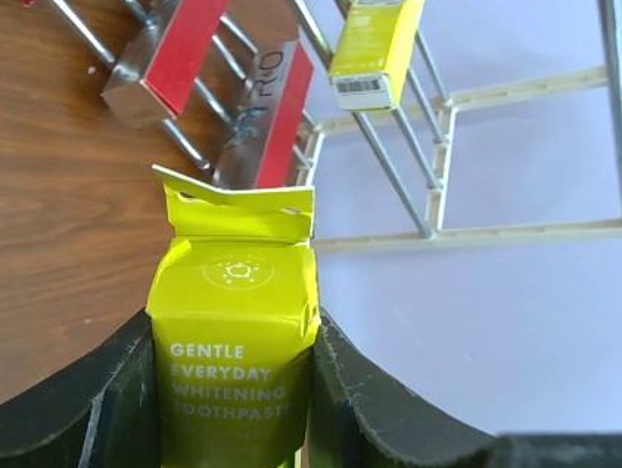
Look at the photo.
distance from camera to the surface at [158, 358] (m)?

0.11 m

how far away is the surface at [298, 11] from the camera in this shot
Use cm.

36 cm

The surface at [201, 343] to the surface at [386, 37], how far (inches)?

12 in

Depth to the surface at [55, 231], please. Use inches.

16 in

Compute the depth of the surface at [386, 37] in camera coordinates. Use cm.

37 cm

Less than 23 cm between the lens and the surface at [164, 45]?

No

